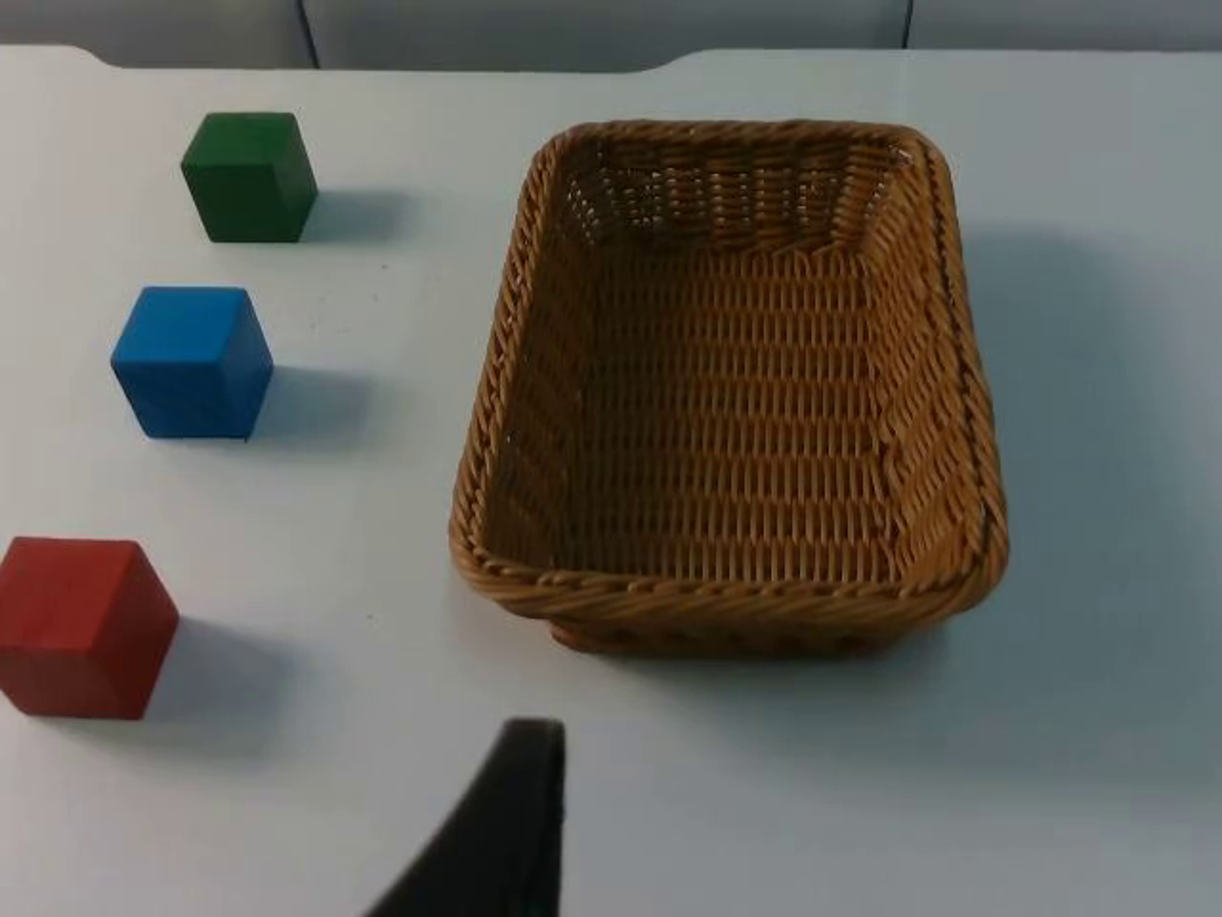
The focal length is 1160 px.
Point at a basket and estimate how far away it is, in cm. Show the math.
Position in the image: (501, 461)
Edges: (478, 388), (988, 388)
Apparent size = 988 − 478 = 510 px
True size ≈ 19.8 cm
Distance from the camera = focal length × true size / apparent size = 1160 × 19.8 / 510 = 45.0 cm
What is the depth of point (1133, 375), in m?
0.541
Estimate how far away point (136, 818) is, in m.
0.421
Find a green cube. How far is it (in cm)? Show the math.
Position in the image: (251, 172)
Edges: (184, 176), (314, 176)
Apparent size = 314 − 184 = 130 px
True size ≈ 7.1 cm
Distance from the camera = focal length × true size / apparent size = 1160 × 7.1 / 130 = 63.4 cm
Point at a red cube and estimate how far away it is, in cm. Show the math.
Position in the image: (83, 623)
Edges: (85, 716), (91, 538)
Apparent size = √((91 − 85)² + (716 − 538)²) = 178 px
True size ≈ 6.7 cm
Distance from the camera = focal length × true size / apparent size = 1160 × 6.7 / 178 = 43.7 cm
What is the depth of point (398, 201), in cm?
66.3
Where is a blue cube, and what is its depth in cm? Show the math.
Position in the image: (188, 362)
Edges: (111, 362), (272, 362)
Apparent size = 272 − 111 = 161 px
True size ≈ 7.5 cm
Distance from the camera = focal length × true size / apparent size = 1160 × 7.5 / 161 = 54.0 cm
